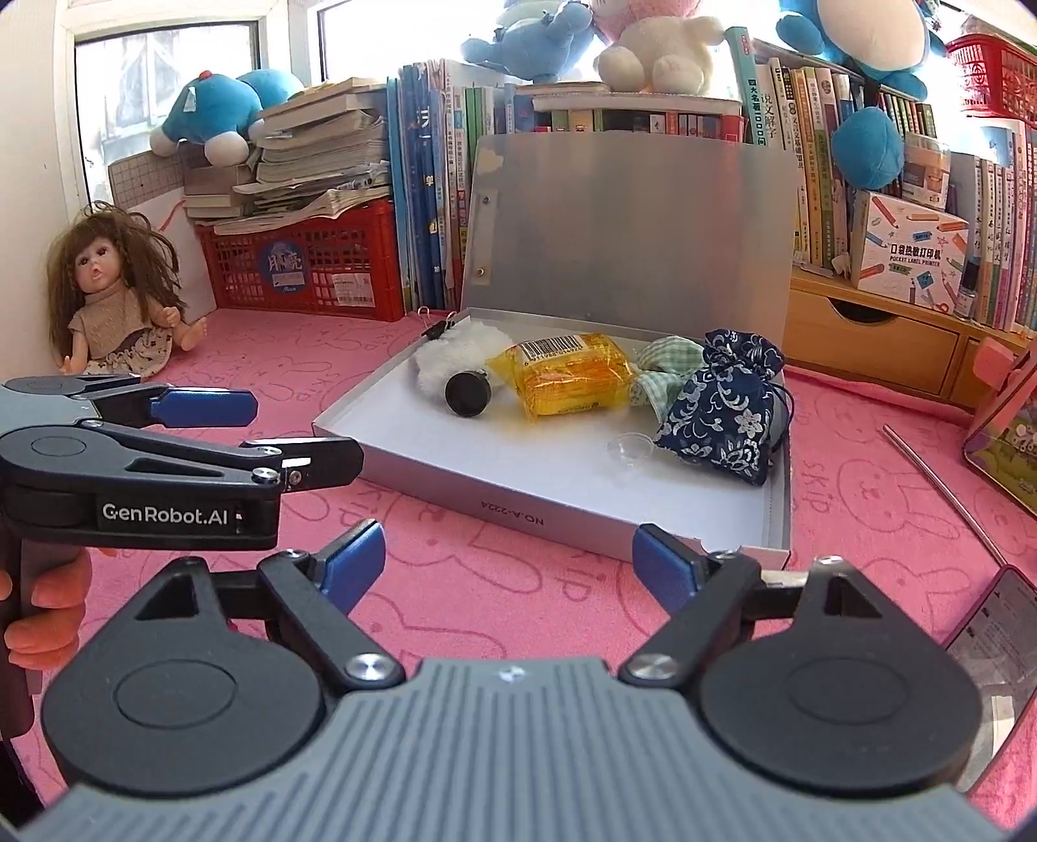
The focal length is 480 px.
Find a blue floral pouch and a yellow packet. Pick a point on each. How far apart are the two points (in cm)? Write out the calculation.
Blue floral pouch: pixel (721, 416), depth ≈ 28.2 cm
Yellow packet: pixel (559, 375), depth ≈ 33.6 cm
Gap across the image ≈ 10.2 cm
Depth gap = 33.6 - 28.2 = 5.4 cm
Straight-line distance = √(gap across the image² + depth gap²) = √(10.2² + 5.4²) = 11.5 cm
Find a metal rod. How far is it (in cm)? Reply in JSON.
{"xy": [891, 434], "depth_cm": 31.0}
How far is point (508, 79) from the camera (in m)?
0.45
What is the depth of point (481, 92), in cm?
41.7
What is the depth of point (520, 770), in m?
0.04
